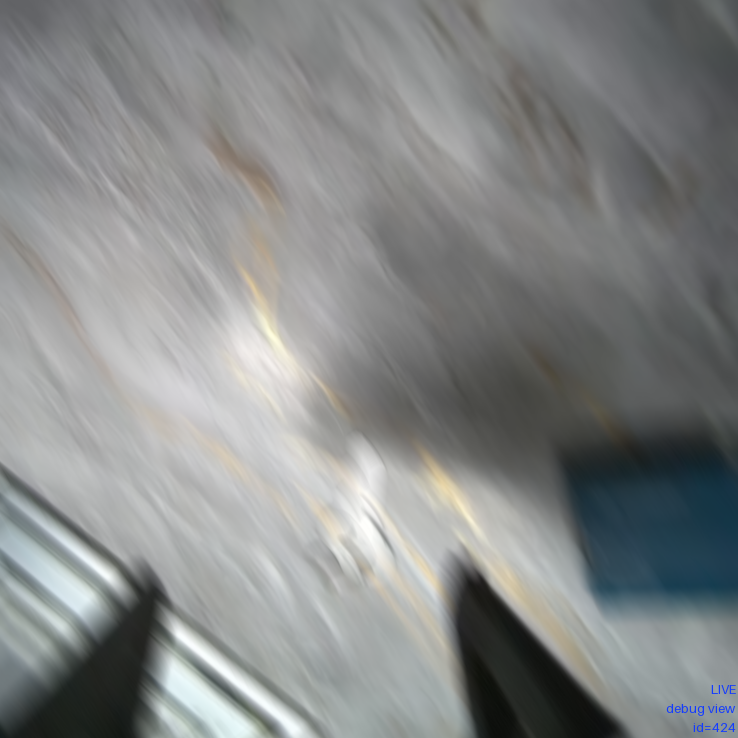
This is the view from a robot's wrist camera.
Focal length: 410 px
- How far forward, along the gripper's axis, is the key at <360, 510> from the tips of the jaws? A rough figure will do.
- Approx. 4 cm.
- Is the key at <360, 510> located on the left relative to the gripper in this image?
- No.
